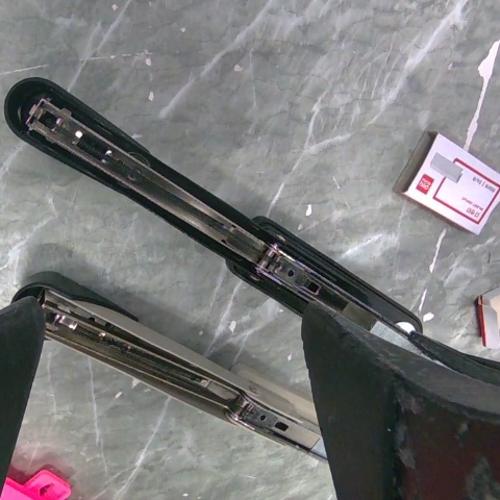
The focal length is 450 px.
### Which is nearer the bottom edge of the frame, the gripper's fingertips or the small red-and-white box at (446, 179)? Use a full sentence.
The gripper's fingertips are nearer the bottom of the frame than the small red-and-white box at (446, 179).

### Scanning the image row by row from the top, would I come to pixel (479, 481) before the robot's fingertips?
No.

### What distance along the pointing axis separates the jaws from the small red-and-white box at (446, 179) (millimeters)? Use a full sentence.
Looking down the gripper's axis, the fingertips are behind the small red-and-white box at (446, 179) by 122 mm.

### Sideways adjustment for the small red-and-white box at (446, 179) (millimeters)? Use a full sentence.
The off-center distance of the small red-and-white box at (446, 179) from the gripper centerline is 158 mm to the right.

